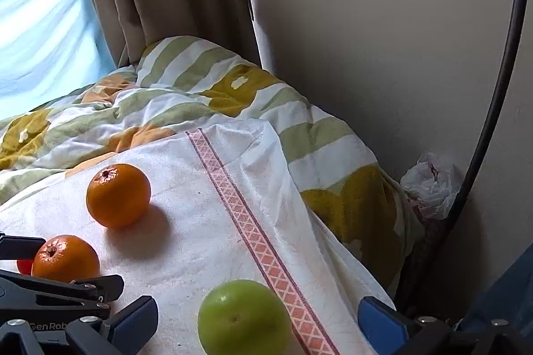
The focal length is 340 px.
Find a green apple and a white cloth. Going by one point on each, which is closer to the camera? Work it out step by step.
Green apple: pixel (244, 322), depth ~ 16.5 cm
White cloth: pixel (228, 215), depth ~ 28.6 cm
Comparison: 16.5 < 28.6
Closer to the camera: green apple
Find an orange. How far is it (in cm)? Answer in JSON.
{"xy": [118, 192], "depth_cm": 26.9}
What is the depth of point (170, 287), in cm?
24.2
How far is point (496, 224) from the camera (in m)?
0.571
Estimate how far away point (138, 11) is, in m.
0.982
